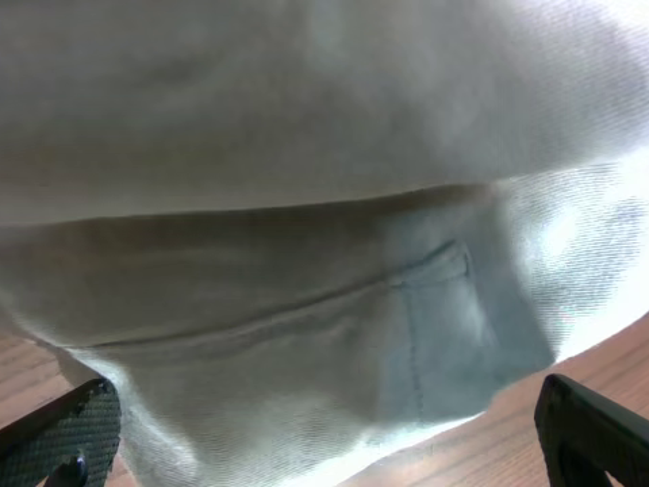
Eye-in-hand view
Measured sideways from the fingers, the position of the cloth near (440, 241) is 0.032 m right.
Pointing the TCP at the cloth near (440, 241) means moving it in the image up.
